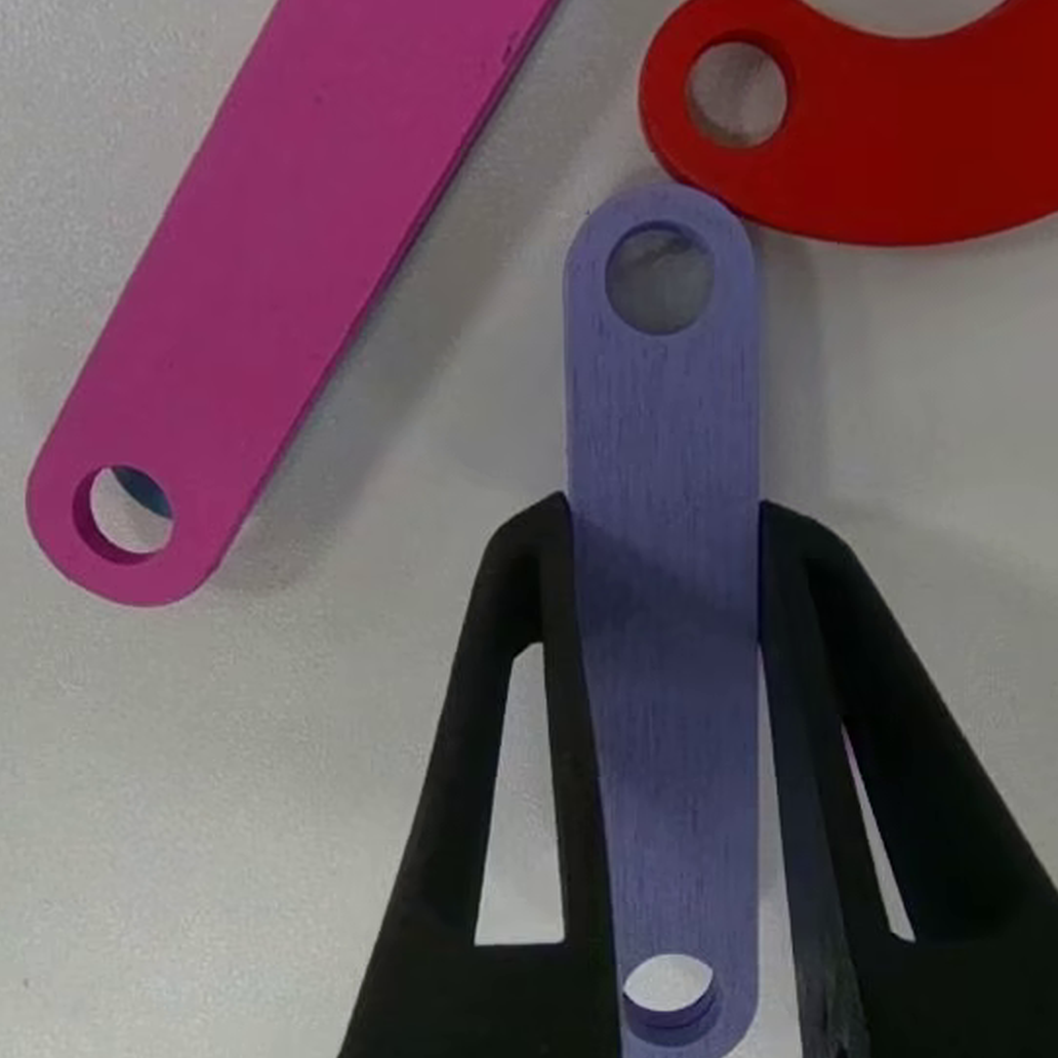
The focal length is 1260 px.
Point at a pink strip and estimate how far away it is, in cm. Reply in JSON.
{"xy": [319, 237], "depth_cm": 11.3}
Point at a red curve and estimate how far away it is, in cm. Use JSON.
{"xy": [1000, 86], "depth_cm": 11.1}
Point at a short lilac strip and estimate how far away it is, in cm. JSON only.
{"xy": [664, 389], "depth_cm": 11.6}
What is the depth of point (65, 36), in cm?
11.9
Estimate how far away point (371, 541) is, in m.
0.133
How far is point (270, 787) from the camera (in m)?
0.142
